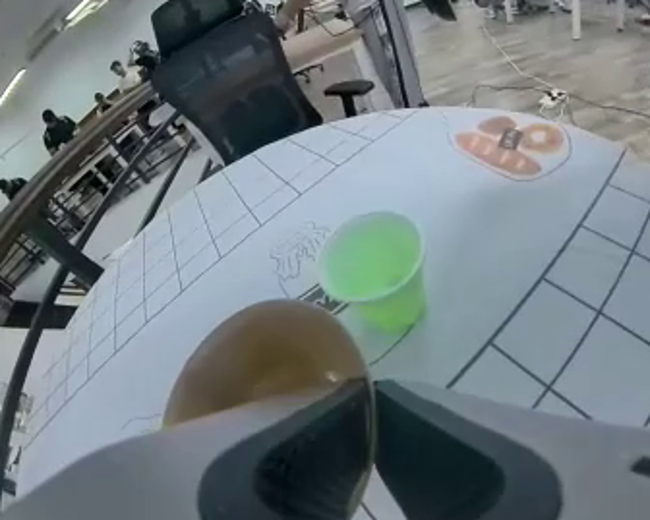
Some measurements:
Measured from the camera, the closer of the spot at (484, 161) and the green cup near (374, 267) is the green cup near (374, 267).
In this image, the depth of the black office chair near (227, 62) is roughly 918 millimetres.
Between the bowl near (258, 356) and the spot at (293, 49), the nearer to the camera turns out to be the bowl near (258, 356).
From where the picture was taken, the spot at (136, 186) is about 3609 millimetres away.
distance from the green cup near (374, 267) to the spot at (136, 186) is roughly 4403 millimetres
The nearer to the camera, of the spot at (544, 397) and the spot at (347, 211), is the spot at (544, 397).
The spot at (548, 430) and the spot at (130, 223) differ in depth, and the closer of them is the spot at (548, 430).
